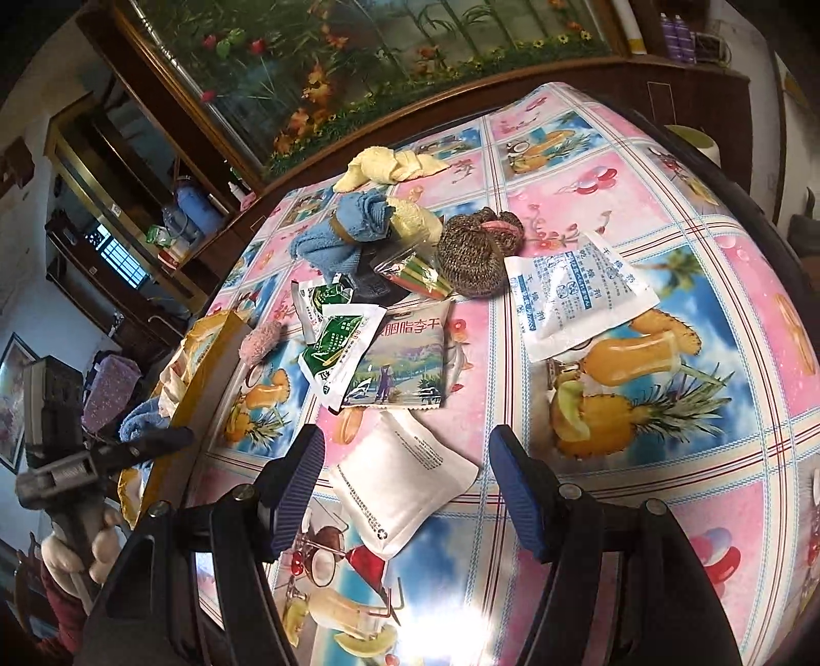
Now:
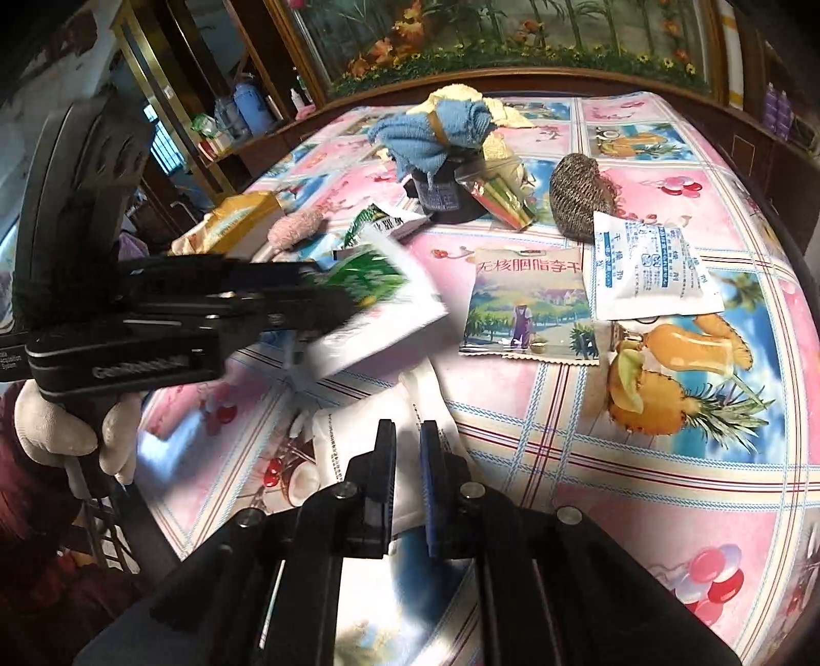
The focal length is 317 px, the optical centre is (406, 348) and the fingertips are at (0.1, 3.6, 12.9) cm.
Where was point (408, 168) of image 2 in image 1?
[331, 274]
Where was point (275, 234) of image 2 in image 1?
[244, 354]
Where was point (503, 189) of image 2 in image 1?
[418, 265]
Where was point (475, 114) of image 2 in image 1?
[370, 208]
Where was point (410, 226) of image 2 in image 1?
[352, 321]
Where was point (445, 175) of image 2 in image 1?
[365, 268]
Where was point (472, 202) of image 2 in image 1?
[395, 285]
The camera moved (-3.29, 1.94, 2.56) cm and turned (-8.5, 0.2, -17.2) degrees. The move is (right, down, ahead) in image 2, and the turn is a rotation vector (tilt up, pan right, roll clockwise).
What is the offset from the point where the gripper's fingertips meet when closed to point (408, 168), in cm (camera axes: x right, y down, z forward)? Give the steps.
In image 1: (331, 274)
Lens distortion: large, but it mostly cancels out here
With the camera's turn undone = (331, 274) rotated by (8.5, -0.2, 17.2) degrees = (360, 202)
Parallax in x = 360 - 408 = -48 px
Pixels from centre = 360 - 406 = -46 px
Depth = (focal length * move right - pixels from centre * move ahead) / parallax = (317 * (-3.29) - (-46) * 2.56) / (-48) = (-1042.93 - (-117.76)) / (-48) = -925.17 / (-48) = 19.3 cm
Right of the camera ≈ 0.1 cm
Down from the camera ≈ -12.4 cm
Offset = (right, down, depth) - fingertips = (0.1, -12.4, 19.3) - (0.1, 3.6, 12.9) = (0.0, -16.0, 6.4) cm
Is that point where the fingertips would close? no
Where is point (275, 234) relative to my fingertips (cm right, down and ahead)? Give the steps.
In image 1: (244, 354)
Lens distortion: too large to triangulate
Depth by eye ≈ 26.2 cm
Right of the camera ≈ -12.1 cm
Down from the camera ≈ -10.5 cm
Offset = (right, down, depth) - fingertips = (-12.1, -10.5, 26.2) - (0.1, 3.6, 12.9) = (-12.2, -14.1, 13.3) cm
Is that point where the fingertips would close? no
